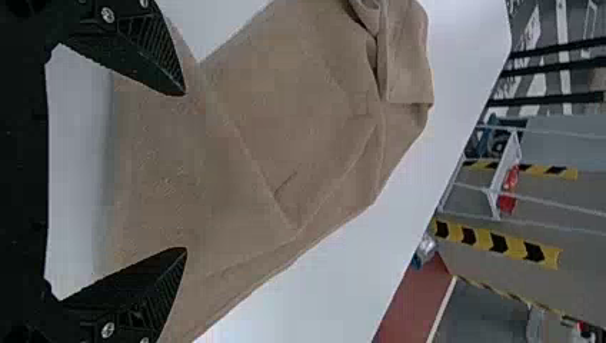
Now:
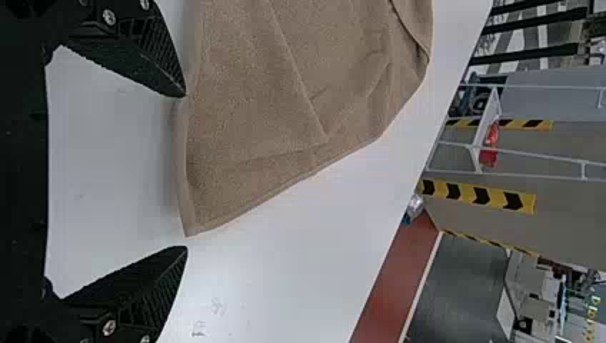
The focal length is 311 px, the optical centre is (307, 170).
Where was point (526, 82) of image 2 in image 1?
[548, 127]
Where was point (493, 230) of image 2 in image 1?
[512, 282]
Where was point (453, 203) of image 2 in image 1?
[468, 249]
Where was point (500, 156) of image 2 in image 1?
[520, 203]
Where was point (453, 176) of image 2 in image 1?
[469, 220]
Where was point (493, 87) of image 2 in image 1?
[513, 131]
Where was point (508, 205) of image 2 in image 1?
[528, 256]
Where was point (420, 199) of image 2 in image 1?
[433, 242]
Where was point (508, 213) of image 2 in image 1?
[528, 265]
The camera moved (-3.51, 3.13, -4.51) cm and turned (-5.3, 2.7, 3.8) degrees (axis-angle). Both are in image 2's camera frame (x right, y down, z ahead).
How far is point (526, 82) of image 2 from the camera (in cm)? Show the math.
Match in image 1: (548, 127)
Lens distortion: small
Without the rotation = (548, 127) rotated by (5.3, -2.7, -3.8) degrees = (525, 84)
Parallax in y = 84 - 82 = 2 px, too small to triangulate
Estimated depth ≈ 234.7 cm
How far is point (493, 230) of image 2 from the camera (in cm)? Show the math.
Match in image 1: (512, 282)
Lens distortion: small
Without the rotation = (512, 282) rotated by (5.3, -2.7, -3.8) degrees = (492, 235)
Parallax in y = 235 - 230 = 5 px, too small to triangulate
Estimated depth ≈ 240.1 cm
